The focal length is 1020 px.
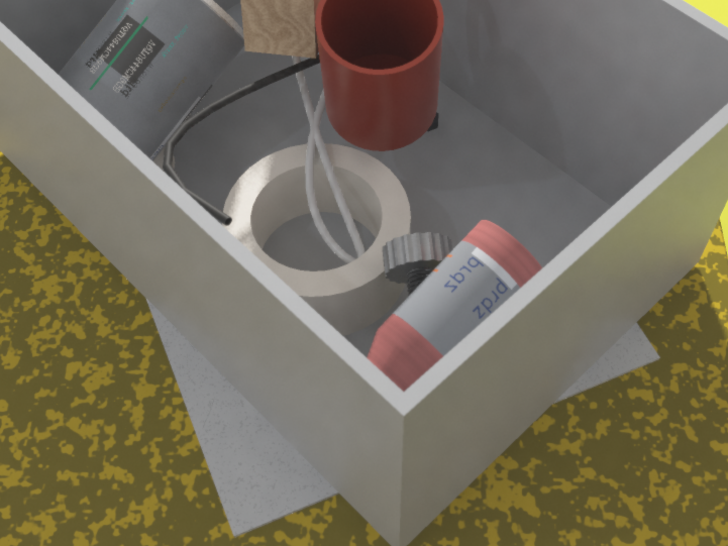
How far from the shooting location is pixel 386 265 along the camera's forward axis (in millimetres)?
546

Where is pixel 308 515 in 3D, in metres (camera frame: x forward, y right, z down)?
(0.544, -0.030, 0.130)

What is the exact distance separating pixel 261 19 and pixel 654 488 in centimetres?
33.4

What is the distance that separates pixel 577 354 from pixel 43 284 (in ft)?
1.064

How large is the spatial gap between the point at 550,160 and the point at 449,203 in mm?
75

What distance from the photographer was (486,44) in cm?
63.9

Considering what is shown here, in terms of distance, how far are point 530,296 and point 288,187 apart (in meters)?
0.240

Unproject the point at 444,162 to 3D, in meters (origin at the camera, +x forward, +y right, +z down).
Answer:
(0.665, 0.053, -0.072)

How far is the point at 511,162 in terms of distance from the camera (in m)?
0.664

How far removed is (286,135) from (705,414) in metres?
0.318

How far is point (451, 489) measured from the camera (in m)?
0.526

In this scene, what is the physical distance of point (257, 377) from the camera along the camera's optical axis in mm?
526

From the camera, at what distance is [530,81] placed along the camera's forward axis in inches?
24.71

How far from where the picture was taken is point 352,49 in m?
0.600

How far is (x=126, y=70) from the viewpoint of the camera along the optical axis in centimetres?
57.6

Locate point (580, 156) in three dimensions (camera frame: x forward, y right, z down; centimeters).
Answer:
(63.7, 13.6, -7.3)

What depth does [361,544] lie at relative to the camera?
535 mm
